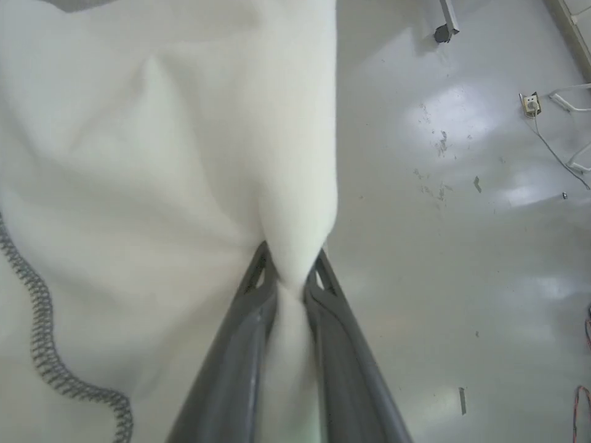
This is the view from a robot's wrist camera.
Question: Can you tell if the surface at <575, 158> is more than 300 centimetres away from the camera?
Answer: No

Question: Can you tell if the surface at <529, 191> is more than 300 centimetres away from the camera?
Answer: No

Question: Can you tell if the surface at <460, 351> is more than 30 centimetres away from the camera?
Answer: Yes

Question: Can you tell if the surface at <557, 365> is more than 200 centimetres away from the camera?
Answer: No

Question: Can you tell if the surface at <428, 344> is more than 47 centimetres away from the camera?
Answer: Yes

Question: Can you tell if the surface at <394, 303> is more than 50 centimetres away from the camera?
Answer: Yes

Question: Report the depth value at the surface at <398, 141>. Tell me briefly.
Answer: The camera is 84.6 centimetres from the surface at <398, 141>.

